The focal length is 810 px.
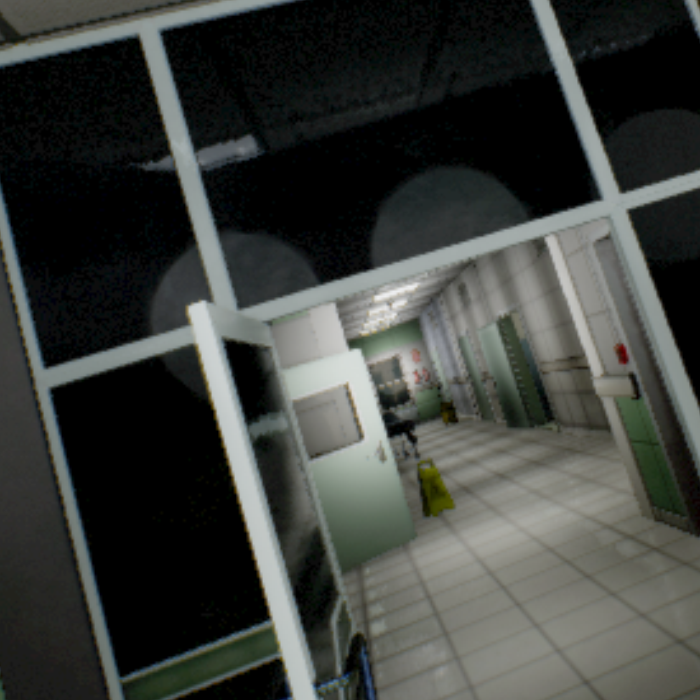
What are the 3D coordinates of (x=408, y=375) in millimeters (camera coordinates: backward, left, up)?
(-27109, -2101, -656)

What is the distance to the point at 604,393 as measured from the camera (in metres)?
6.32

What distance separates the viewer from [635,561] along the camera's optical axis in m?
5.48

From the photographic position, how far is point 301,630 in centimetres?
225

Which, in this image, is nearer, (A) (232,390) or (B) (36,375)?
(A) (232,390)

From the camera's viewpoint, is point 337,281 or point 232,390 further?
point 337,281

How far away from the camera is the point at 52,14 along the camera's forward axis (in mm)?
3030

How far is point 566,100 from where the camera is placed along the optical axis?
10.6 ft

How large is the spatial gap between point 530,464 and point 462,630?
5762mm

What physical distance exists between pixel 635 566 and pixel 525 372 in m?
9.54

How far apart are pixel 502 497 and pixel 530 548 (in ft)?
8.59

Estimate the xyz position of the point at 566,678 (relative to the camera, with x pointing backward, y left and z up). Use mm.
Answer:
(-4170, -1092, -1565)

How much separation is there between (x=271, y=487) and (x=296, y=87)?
1636mm

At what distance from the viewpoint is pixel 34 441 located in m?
3.11

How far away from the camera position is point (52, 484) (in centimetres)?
311

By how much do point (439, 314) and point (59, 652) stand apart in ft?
64.0

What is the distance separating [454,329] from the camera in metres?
20.5

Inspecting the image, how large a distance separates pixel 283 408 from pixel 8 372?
967 mm

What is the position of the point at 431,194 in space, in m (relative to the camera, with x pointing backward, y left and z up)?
(-3.23, -0.34, 0.64)

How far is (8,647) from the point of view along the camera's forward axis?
10.1 feet

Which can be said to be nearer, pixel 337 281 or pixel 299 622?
pixel 299 622
